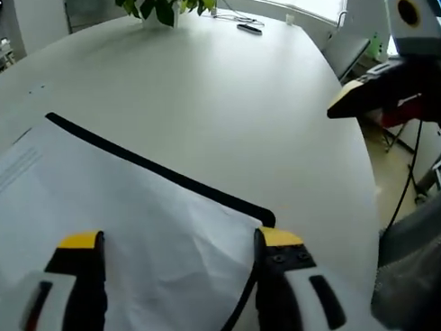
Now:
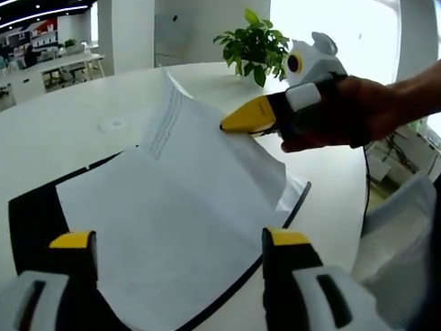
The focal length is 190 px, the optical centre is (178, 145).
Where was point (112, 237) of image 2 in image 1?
out of view
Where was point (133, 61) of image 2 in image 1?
[47, 43]
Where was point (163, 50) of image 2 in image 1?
[78, 21]
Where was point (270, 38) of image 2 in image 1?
out of view
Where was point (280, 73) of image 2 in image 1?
[198, 5]
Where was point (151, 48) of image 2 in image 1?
[64, 22]
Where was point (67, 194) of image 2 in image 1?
out of view
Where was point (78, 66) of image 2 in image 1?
out of view
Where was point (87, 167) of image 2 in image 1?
out of view
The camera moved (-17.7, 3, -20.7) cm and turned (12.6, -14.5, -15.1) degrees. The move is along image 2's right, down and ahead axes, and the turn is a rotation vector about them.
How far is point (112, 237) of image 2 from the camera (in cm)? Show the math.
In image 1: out of view, so can't triangulate
Depth ≈ 21.8 cm
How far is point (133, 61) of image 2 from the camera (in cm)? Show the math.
In image 1: (47, 43)
Lens distortion: too large to triangulate
Depth ≈ 269.0 cm
